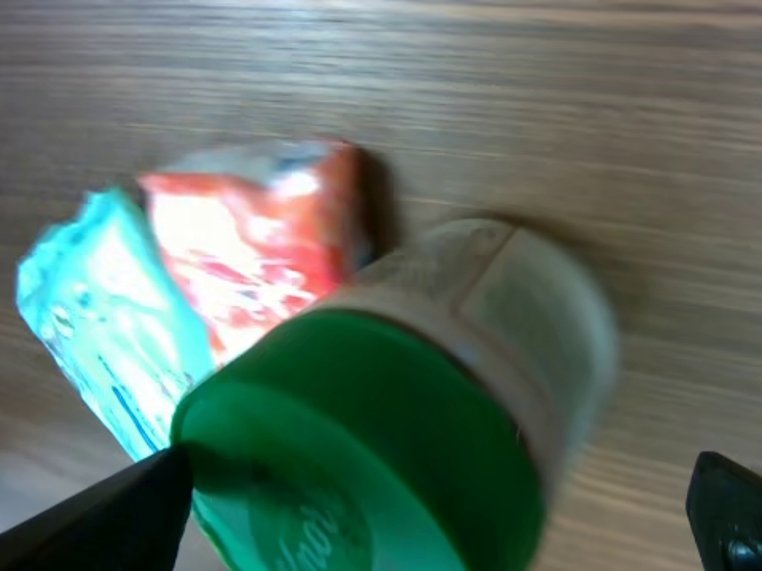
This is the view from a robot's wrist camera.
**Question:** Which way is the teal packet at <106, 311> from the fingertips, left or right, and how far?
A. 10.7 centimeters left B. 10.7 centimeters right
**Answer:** A.

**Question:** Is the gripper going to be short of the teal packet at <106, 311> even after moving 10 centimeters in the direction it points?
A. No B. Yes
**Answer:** A.

